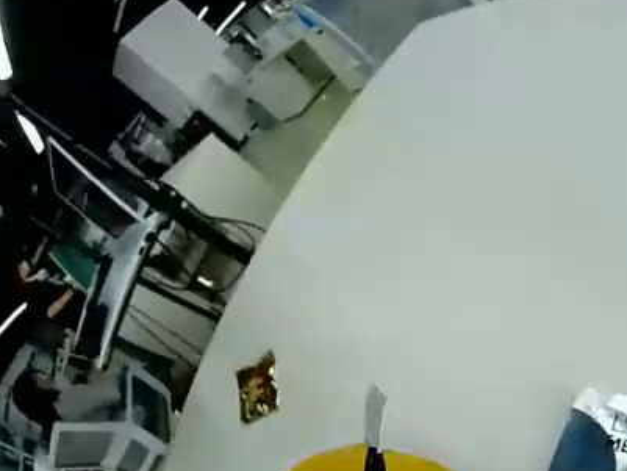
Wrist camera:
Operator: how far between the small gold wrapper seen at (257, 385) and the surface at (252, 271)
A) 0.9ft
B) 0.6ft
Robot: B)
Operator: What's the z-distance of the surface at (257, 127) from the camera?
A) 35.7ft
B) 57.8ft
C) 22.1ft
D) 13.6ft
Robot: D)
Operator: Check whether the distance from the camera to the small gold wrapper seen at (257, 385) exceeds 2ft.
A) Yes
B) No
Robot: B)
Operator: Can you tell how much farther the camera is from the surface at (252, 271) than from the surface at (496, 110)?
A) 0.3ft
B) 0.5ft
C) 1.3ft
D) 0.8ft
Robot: B)
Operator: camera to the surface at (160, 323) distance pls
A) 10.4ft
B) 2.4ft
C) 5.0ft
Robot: C)
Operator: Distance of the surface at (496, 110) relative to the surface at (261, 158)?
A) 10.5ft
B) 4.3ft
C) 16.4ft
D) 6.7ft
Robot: A)
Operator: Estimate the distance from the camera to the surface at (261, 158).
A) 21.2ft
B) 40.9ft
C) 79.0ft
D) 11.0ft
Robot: D)
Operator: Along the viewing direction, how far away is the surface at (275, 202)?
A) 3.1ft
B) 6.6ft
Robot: B)
